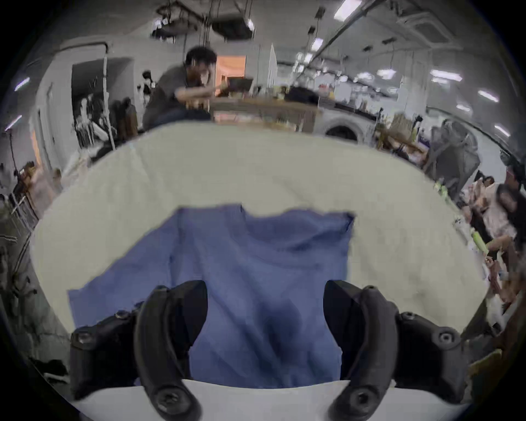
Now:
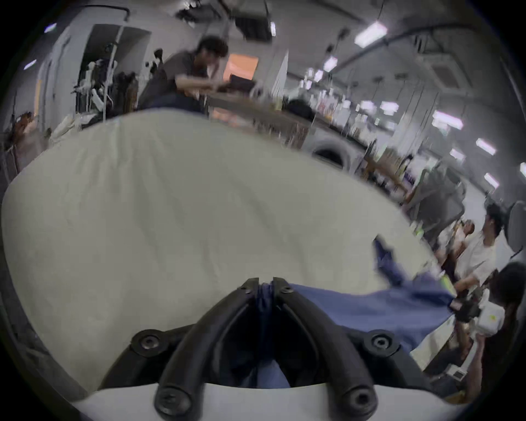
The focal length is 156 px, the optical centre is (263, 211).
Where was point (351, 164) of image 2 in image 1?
[365, 137]
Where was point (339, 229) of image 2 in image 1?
[375, 203]
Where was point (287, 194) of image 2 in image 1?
[318, 178]
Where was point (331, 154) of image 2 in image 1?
[343, 131]
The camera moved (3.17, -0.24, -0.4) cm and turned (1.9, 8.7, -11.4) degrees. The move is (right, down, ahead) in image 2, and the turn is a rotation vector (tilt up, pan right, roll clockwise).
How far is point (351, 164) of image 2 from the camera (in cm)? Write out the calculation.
In image 1: (365, 137)
Lens distortion: too large to triangulate
Depth: about 129.6 cm
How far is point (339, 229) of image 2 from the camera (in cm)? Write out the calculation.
In image 1: (375, 203)
Lens distortion: too large to triangulate
Depth: about 37.3 cm
